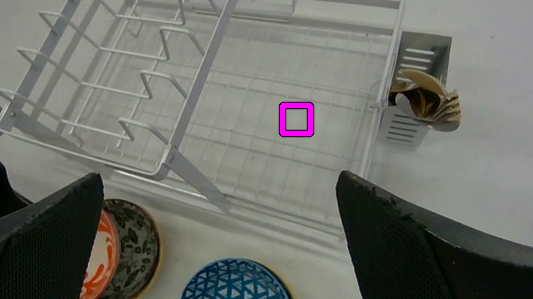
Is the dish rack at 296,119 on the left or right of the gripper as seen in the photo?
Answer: Right.
